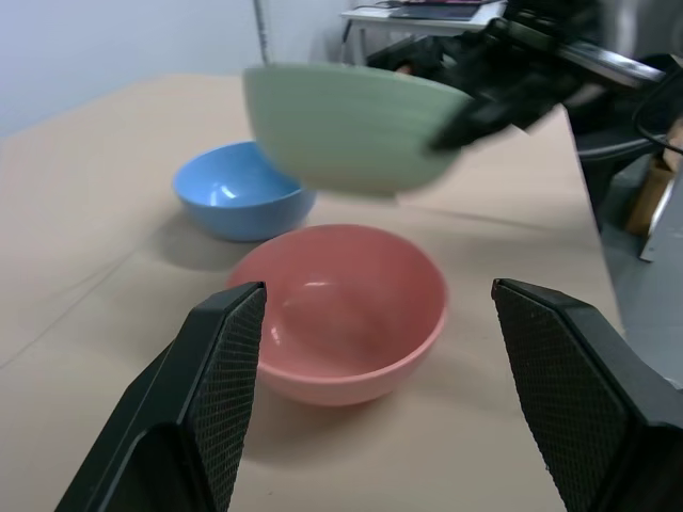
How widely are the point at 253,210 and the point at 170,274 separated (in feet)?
0.294

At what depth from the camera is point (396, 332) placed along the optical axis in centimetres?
27.4

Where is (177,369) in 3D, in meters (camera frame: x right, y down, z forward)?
(-0.025, 0.017, 0.064)

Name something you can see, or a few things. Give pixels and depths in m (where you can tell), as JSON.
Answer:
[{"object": "pink bowl", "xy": [342, 309], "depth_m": 0.298}, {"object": "blue bowl", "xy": [235, 197]}]

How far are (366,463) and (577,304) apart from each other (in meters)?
0.173

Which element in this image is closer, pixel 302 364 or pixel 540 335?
pixel 540 335

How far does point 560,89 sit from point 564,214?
0.208m

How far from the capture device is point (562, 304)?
0.249 feet

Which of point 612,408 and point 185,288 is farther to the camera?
point 185,288

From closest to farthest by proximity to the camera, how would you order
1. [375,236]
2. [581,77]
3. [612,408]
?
[612,408], [581,77], [375,236]

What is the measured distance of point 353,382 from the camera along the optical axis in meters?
0.201

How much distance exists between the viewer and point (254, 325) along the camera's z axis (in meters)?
0.092

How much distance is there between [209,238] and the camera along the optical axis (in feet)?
1.281

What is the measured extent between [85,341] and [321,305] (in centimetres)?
17.2

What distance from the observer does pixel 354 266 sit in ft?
1.002

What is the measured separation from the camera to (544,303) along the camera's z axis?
79mm

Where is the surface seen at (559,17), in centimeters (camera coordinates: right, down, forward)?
(11.0, -12.1, 20.9)

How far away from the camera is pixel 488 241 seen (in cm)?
36.1
